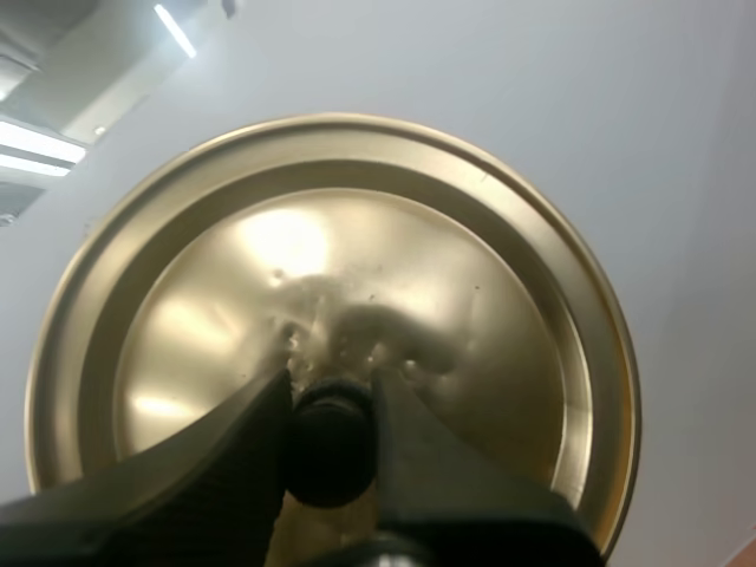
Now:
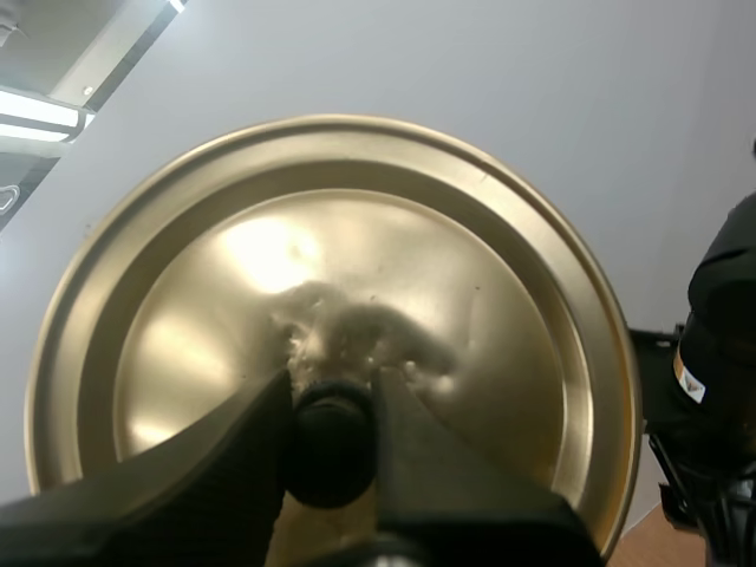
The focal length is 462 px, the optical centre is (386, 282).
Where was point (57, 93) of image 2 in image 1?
[69, 131]
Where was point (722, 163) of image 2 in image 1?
[727, 253]
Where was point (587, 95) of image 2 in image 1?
[593, 175]
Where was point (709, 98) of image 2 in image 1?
[714, 187]
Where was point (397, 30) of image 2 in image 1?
[403, 97]
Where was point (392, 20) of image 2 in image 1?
[399, 87]
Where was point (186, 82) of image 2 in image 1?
[179, 131]
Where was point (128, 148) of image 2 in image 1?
[109, 194]
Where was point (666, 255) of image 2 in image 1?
[671, 344]
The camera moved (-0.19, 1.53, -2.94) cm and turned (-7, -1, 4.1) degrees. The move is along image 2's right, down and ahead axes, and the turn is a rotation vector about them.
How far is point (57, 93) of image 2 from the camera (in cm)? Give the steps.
In image 1: (69, 131)
Lens distortion: small
Corrected for the turn = (69, 131) rotated by (7, 1, -4.1) degrees = (54, 92)
Shift in x = 54 - 57 = -3 px, too small to triangulate
Depth ≈ 283.0 cm
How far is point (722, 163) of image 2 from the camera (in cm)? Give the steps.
In image 1: (727, 253)
Lens distortion: small
Corrected for the turn = (727, 253) rotated by (7, 1, -4.1) degrees = (741, 169)
Shift in x = 741 - 722 = 19 px
Pixels from centre = 741 - 386 = 355 px
Depth = (focal length * move right - pixels from centre * move ahead) / shift = (462 * (-0.19) - 355 * (-2.94)) / 19 = (-87.78 - (-1043.7)) / 19 = 955.92 / 19 = 50.3 cm
